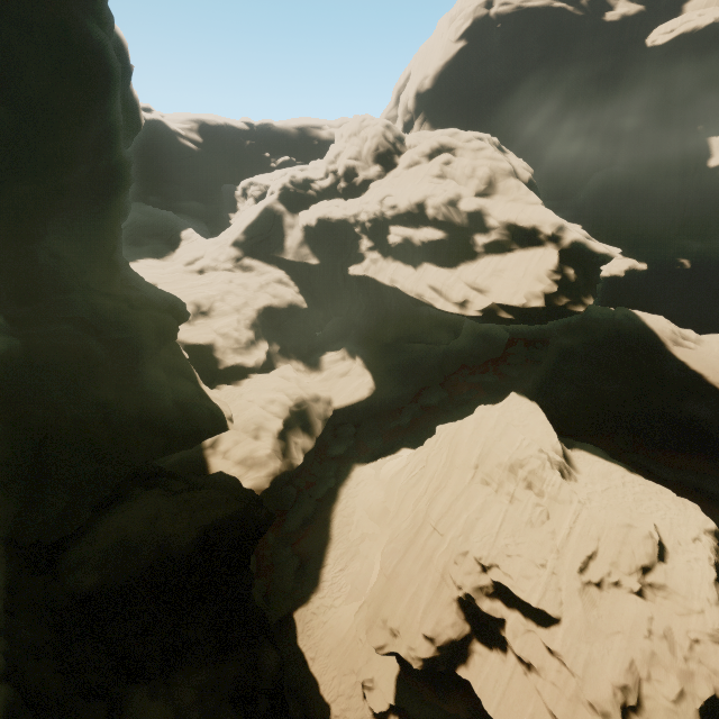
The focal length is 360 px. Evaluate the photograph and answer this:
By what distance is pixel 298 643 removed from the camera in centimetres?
1908

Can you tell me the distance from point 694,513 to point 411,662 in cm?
1634

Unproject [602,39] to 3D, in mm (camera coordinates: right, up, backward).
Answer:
(39410, 51788, -58250)

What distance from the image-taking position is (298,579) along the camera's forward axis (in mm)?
22062

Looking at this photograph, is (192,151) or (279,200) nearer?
(279,200)

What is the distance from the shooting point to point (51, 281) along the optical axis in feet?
50.2

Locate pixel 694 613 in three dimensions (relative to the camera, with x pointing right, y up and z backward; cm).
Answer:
(1361, -1033, -1459)

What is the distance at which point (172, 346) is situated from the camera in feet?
66.2

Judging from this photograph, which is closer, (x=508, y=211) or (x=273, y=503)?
(x=273, y=503)

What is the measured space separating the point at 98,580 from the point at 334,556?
579 inches

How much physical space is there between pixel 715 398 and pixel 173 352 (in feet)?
128

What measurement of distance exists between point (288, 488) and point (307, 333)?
17.2m

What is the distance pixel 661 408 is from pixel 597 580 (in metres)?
20.0

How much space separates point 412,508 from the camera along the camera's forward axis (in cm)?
2169

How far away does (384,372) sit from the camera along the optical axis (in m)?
36.0

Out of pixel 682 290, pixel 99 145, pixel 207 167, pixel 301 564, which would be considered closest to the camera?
pixel 99 145

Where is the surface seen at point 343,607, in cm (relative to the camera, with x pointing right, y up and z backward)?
(-93, -1415, -2053)

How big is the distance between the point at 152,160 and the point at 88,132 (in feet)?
138

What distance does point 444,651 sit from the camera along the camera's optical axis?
1539 centimetres

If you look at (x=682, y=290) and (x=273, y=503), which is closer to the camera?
(x=273, y=503)

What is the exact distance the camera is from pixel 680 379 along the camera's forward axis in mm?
29312

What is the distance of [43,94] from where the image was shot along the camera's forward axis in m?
13.8

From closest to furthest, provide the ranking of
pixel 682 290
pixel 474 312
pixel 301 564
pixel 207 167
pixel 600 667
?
pixel 600 667, pixel 301 564, pixel 474 312, pixel 682 290, pixel 207 167
